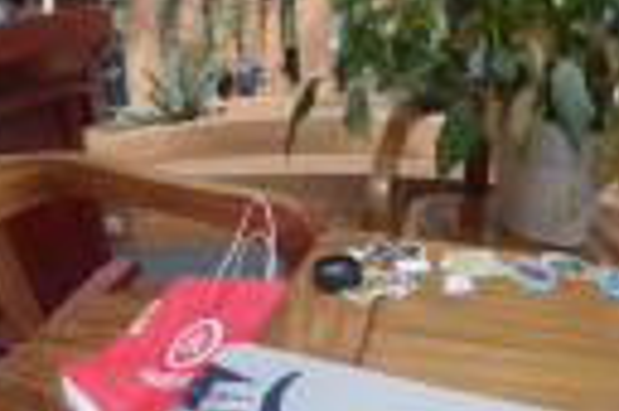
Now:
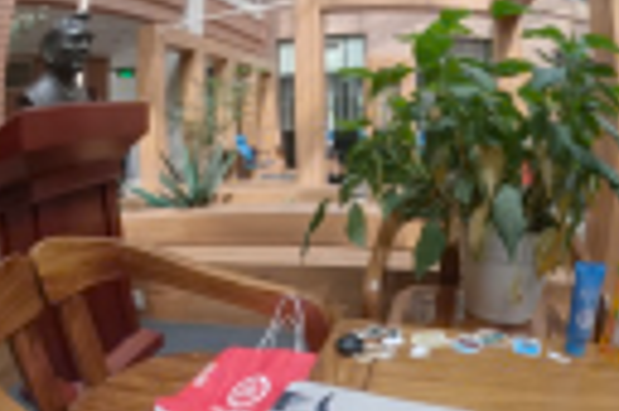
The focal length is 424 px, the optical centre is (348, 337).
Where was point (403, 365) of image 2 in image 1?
[430, 308]
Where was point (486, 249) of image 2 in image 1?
[533, 144]
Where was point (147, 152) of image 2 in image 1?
[137, 74]
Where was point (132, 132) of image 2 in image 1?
[94, 43]
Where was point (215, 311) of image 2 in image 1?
[200, 233]
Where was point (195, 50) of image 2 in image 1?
out of view
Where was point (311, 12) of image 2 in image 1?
out of view
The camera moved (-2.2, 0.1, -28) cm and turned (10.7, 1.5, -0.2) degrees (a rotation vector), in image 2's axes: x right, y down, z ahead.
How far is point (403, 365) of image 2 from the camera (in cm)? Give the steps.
Same point in image 1: (430, 308)
Lens distortion: small
Without the rotation = (430, 308) rotated by (-10.7, -1.5, 0.2) degrees = (419, 388)
Disparity in y = 388 - 365 = 23 px
Pixels from centre = 388 - 337 = 51 px
Depth = (focal length * move down - pixels from centre * move ahead) / disparity = (424 * 0.1 - 51 * (-28)) / 23 = (42.4 - (-1428)) / 23 = 1470.4 / 23 = 63.9 cm
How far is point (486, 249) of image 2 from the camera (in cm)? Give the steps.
Same point in image 1: (533, 144)
Lens distortion: too large to triangulate
Estimated depth ≈ 102.8 cm
